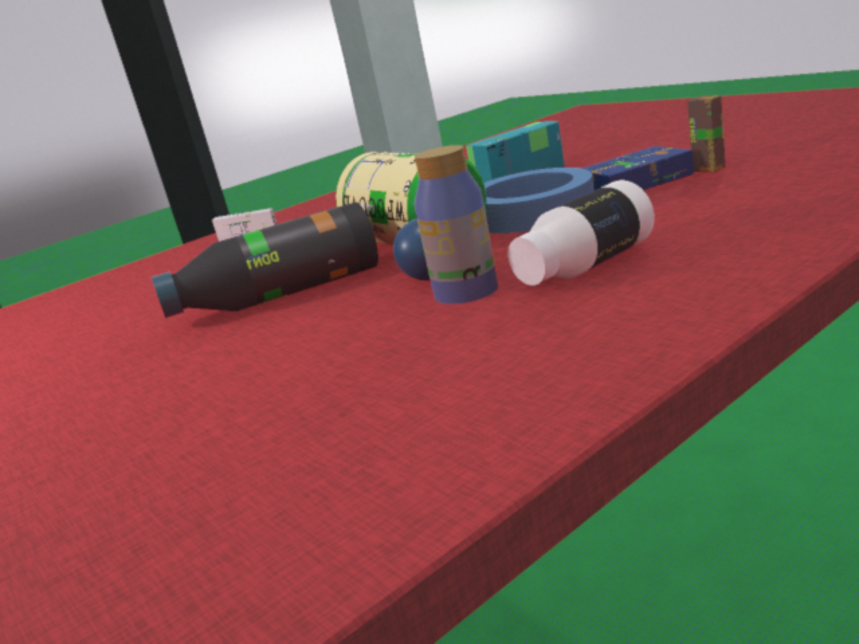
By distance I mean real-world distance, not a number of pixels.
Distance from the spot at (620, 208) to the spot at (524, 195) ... 205 mm
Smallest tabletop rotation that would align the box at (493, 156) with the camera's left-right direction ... 36°
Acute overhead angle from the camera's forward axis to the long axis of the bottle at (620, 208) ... 55°
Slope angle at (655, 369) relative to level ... 0°
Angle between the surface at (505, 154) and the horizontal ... 90°
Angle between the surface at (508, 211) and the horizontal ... 90°
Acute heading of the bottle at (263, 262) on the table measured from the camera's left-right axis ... 23°
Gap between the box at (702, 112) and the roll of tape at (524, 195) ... 94 mm
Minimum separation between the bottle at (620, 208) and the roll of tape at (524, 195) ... 66 mm
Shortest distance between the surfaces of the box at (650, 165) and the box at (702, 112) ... 6 mm
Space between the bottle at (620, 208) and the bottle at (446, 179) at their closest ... 14 mm
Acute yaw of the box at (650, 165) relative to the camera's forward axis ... 72°
